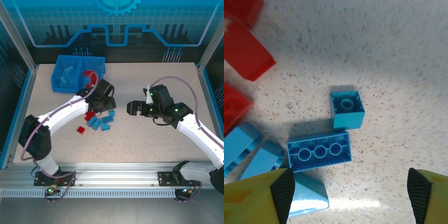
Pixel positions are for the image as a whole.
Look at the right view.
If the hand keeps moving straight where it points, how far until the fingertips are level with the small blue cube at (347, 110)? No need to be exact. about 10 centimeters
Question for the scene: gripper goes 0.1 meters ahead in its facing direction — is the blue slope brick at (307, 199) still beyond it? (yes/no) no
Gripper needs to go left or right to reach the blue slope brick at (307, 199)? left
